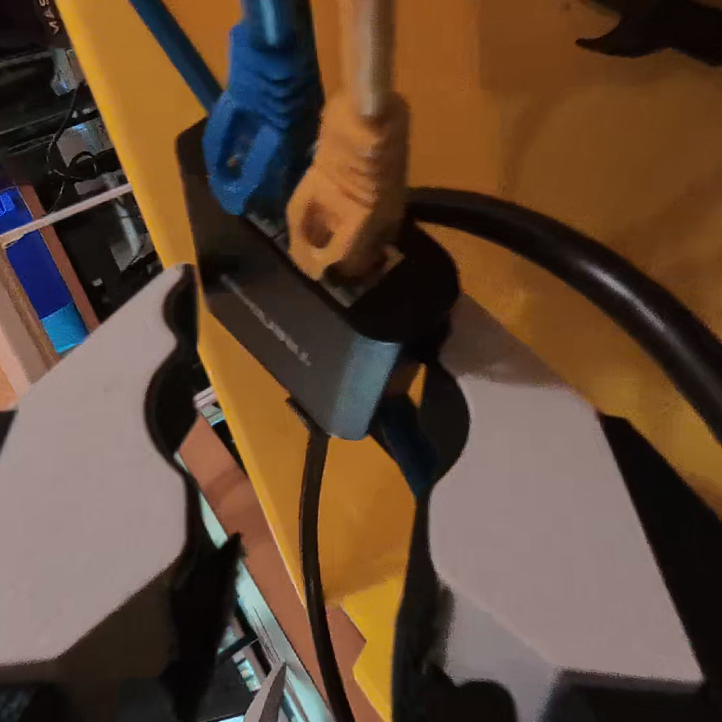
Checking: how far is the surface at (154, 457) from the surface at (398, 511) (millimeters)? 138 millimeters.
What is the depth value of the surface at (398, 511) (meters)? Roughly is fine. 0.21 meters.
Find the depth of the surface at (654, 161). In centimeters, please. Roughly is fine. 16 centimeters.
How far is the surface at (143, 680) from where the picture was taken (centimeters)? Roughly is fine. 7 centimeters.
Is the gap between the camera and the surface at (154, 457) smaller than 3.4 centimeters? No.
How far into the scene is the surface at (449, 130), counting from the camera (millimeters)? 193 millimeters.
